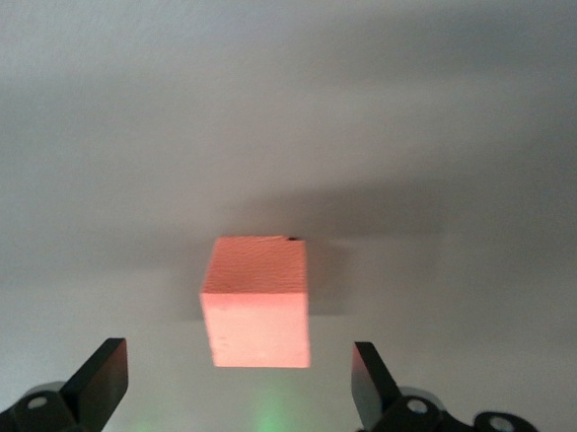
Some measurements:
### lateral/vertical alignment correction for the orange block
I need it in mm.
right 6 mm, then up 9 mm

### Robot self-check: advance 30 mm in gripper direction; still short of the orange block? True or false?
true

